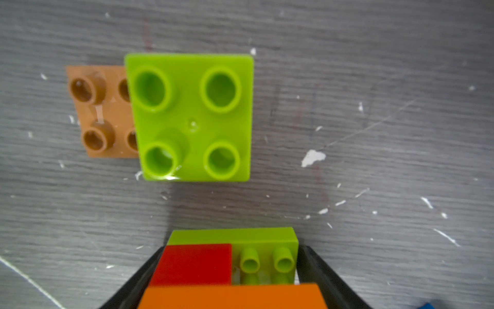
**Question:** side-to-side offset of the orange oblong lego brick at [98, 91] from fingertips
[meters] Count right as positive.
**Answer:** -0.048

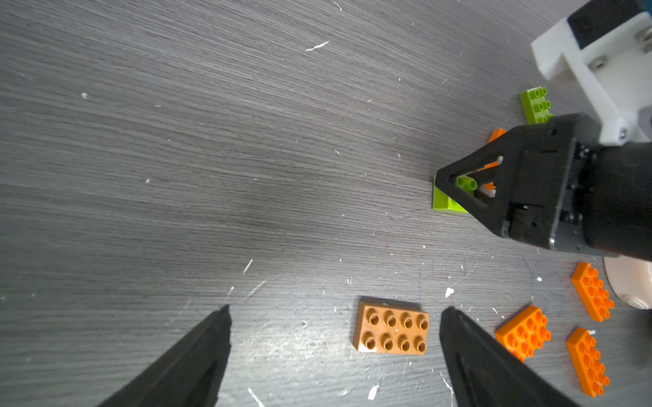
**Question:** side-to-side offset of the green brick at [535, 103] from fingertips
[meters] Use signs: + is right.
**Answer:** +0.254

